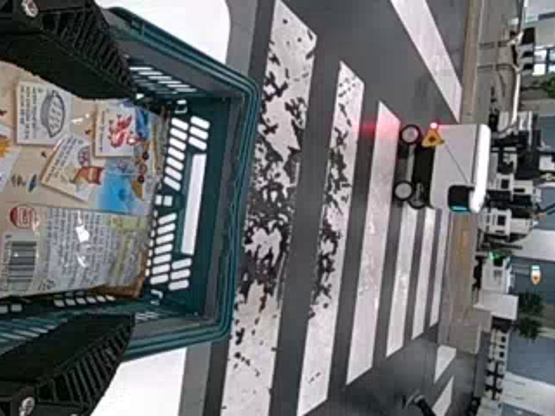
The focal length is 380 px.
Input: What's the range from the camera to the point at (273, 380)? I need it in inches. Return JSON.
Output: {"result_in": 80}
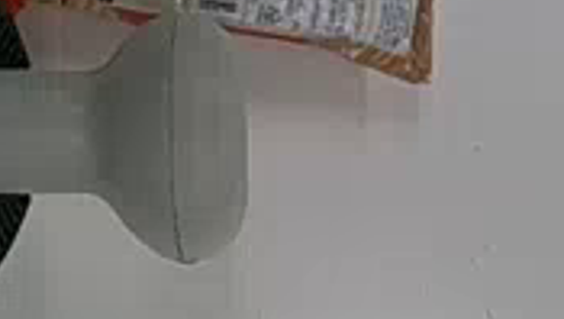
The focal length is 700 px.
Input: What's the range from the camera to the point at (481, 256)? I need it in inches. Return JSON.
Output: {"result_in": 15}
